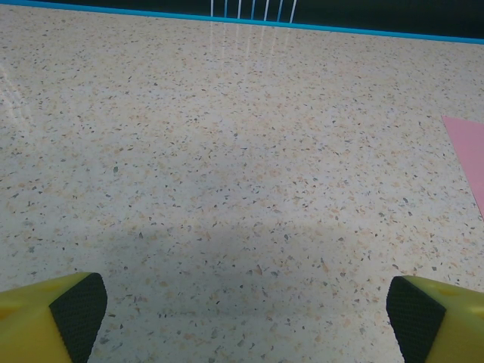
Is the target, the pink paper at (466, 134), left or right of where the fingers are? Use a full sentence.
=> To grasp the pink paper at (466, 134), the jaws have to slide right.
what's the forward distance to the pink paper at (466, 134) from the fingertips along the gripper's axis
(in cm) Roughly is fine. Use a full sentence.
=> For the fingertips to be even with the pink paper at (466, 134), the arm must advance 20cm.
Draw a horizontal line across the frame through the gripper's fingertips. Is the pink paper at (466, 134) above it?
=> Yes.
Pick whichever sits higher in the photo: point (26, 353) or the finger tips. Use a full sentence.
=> The finger tips are higher in the photo.
